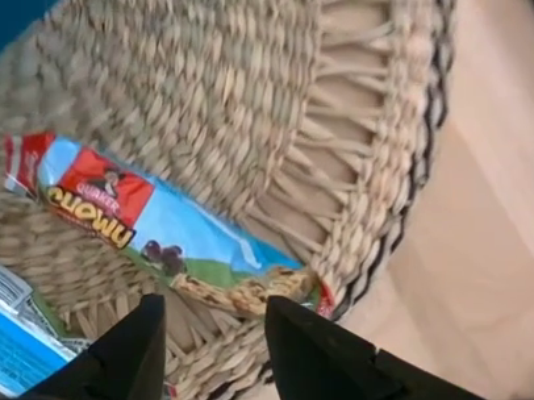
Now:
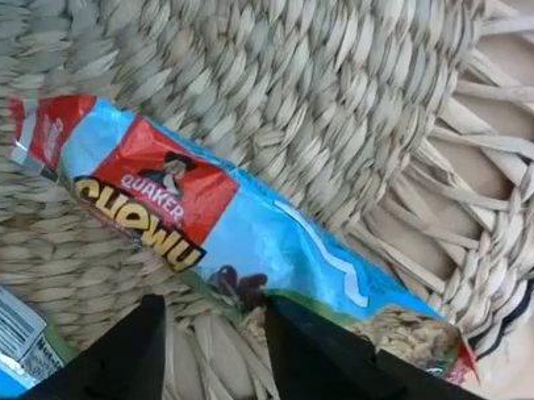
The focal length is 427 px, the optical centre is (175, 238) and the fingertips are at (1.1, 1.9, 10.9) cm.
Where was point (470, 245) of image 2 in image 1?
[334, 217]
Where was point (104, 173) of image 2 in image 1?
[65, 182]
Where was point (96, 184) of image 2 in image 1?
[60, 191]
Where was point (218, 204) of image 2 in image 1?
[142, 200]
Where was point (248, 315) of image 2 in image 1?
[174, 279]
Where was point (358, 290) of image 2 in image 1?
[253, 256]
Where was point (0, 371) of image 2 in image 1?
[3, 316]
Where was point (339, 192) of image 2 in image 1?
[237, 184]
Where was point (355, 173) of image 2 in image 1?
[246, 170]
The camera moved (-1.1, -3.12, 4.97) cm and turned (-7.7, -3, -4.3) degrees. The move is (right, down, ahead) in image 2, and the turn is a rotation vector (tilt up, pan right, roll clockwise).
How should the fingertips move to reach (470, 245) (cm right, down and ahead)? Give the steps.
Match in image 1: (334, 217)
Lens distortion: small
With the camera's turn undone = (334, 217) rotated by (7.7, 3, 4.3) degrees = (366, 171)
Parallax in x = 366 - 470 = -104 px
Pixels from centre = 366 - 175 = 191 px
Depth = (focal length · move right - pixels from centre · move ahead) / parallax = (427 · (-1.1) - 191 · 4.97) / (-104) = (-469.7 - 949.27) / (-104) = -1418.97 / (-104) = 13.6 cm
Right of the camera = (x - centre x) · depth / focal length = (470 - 175) · 13.6 / 427 = 9.4 cm
Down from the camera = (y - centre y) · depth / focal length = (245 - 238) · 13.6 / 427 = 0.2 cm
Offset = (right, down, depth) - fingertips = (9.4, 0.2, 13.6) - (1.1, 1.9, 10.9) = (8.3, -1.7, 2.7) cm
If I closed now, would that point be between the fingertips? no
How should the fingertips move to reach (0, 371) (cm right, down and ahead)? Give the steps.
Match in image 1: (3, 316)
Lens distortion: small
With the camera's turn undone = (3, 316) rotated by (7.7, 3, 4.3) degrees = (27, 245)
Parallax in y = 245 - 371 = -126 px
Pixels from centre = 245 - 238 = 7 px
Depth = (focal length · move down - pixels from centre · move ahead) / parallax = (427 · (-3.12) - 7 · 4.97) / (-126) = (-1332.24 - 34.79) / (-126) = -1367.03 / (-126) = 10.8 cm
Right of the camera = (x - centre x) · depth / focal length = (0 - 175) · 10.8 / 427 = -4.4 cm
Down from the camera = (y - centre y) · depth / focal length = (371 - 238) · 10.8 / 427 = 3.4 cm
Offset = (right, down, depth) - fingertips = (-4.4, 3.4, 10.8) - (1.1, 1.9, 10.9) = (-5.5, 1.5, -0.1) cm
If I closed now, would that point be between the fingertips? no
